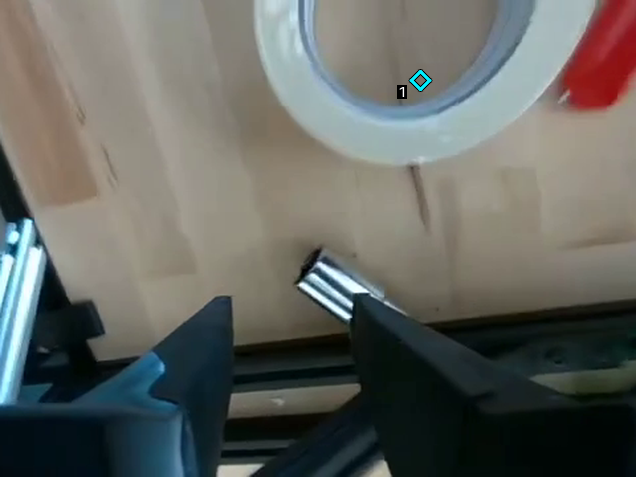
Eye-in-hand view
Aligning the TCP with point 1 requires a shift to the right.
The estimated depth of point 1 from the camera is 19 centimetres.
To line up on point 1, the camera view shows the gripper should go up.
